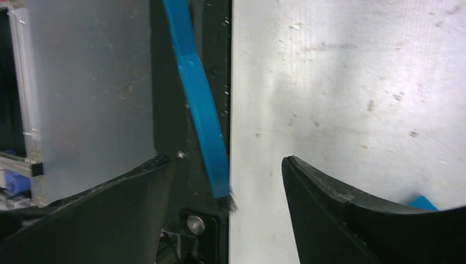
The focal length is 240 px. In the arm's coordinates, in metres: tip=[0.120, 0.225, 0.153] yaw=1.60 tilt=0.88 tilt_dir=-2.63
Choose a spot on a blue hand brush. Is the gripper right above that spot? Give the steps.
Blue hand brush: pixel (196, 87)
Going straight down, the gripper lands at: (289, 134)
Offset right in the image ~ 0.017 m (measured in the arm's xy plane; from this camera angle, the point appears left of the landing spot)
Offset up in the image ~ 0.042 m
Image right, in the arm's axes = (cos(yaw), sin(yaw)) = (cos(1.60), sin(1.60)) = (-0.029, 1.000)
Image up, in the arm's axes = (-sin(yaw), cos(yaw)) = (-1.000, -0.029)
Move = offset right * image right + offset up * image up = 0.017 * (-0.029, 1.000) + 0.042 * (-1.000, -0.029) = (-0.042, 0.016) m
Goal = tip + move = (0.120, 0.225) + (-0.042, 0.016) = (0.078, 0.241) m
Length of the move = sqrt((-0.042)**2 + 0.016**2) = 0.045 m
Lined up (within 0.02 m)? 0.045 >= 0.02, so no
